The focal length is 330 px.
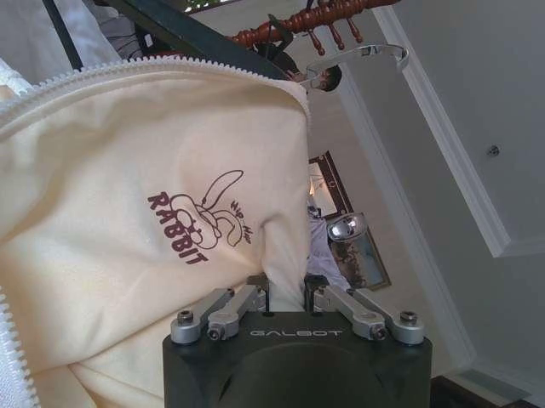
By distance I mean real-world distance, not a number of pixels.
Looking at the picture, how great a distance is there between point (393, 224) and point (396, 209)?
0.175m

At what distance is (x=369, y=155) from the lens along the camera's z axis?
3789 mm

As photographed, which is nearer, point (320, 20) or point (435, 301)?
point (320, 20)

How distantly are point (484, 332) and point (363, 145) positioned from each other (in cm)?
220.8

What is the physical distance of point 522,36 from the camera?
189.0 cm

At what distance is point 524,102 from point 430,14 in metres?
1.028

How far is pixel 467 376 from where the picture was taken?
3.037 meters

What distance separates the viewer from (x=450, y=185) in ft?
9.192

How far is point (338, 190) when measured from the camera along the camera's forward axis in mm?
3634

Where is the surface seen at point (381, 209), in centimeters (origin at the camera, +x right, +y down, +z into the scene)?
(123.6, 3.4, 364.9)

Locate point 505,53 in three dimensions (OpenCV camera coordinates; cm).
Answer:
(145.5, -94.4, 202.2)

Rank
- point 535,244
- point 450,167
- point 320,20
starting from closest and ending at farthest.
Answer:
point 320,20 < point 535,244 < point 450,167

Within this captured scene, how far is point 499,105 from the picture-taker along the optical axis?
7.180 ft

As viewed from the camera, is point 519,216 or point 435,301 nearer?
point 519,216

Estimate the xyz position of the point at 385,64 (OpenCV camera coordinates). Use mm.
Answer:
(1110, -1354, 3139)

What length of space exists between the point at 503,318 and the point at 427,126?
170.2 centimetres

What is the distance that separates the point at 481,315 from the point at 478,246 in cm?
74.2

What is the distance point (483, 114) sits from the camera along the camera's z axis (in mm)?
2340

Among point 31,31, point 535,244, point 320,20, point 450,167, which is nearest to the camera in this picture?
point 31,31

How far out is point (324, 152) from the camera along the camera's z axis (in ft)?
12.489

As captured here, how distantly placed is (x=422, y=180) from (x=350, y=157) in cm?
87.2

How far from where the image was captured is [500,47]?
2.041 m

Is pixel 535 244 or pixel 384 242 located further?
pixel 384 242
